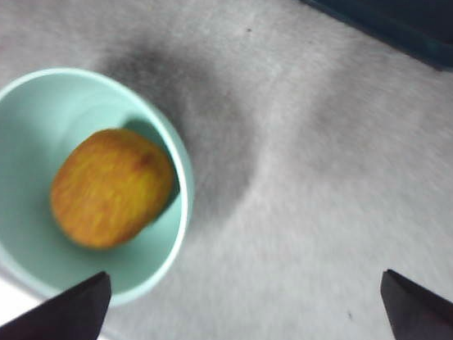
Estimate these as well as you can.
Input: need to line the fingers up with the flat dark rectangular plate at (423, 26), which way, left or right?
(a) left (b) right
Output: (b) right
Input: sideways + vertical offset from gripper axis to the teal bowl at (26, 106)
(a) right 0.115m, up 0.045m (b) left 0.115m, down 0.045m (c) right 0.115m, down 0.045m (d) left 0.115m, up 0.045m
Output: (d) left 0.115m, up 0.045m
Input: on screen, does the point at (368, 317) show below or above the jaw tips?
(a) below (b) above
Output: (a) below
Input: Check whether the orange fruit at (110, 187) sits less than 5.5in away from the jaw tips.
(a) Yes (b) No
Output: (a) Yes
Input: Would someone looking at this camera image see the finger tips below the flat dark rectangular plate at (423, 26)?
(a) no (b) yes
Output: (b) yes
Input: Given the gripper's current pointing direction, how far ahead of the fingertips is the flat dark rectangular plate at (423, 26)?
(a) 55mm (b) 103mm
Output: (b) 103mm
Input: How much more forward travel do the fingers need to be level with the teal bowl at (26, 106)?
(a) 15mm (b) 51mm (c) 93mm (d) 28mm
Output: (c) 93mm
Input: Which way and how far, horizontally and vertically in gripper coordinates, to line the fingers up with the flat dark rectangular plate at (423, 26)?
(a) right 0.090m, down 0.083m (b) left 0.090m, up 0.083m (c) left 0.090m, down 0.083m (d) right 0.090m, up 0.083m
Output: (d) right 0.090m, up 0.083m
